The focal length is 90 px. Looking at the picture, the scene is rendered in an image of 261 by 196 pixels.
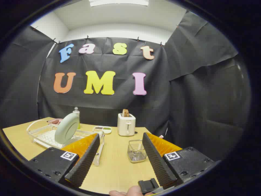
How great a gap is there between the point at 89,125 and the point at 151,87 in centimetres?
84.9

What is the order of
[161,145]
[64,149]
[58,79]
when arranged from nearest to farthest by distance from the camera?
[64,149] → [161,145] → [58,79]

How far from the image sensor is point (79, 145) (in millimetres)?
81

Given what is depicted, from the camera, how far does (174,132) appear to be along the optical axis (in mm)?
813

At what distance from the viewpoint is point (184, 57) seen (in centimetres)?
67.1

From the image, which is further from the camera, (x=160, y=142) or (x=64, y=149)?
(x=160, y=142)

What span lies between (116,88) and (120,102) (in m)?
0.176

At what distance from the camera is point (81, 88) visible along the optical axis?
2.806ft

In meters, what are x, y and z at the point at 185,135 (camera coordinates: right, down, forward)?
(0.535, 0.399, 0.625)

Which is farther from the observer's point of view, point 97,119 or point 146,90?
point 146,90

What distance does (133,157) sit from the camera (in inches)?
10.32

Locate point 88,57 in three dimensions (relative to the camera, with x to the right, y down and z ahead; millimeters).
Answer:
(-490, -569, 873)

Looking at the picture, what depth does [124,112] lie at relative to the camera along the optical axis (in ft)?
2.295

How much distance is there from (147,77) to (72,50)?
107.9 cm

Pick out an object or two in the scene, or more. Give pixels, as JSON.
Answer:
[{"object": "pump bottle", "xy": [76, 112]}]

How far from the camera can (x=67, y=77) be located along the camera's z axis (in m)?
0.811

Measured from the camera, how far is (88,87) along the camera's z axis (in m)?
0.875

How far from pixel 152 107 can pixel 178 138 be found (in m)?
0.510
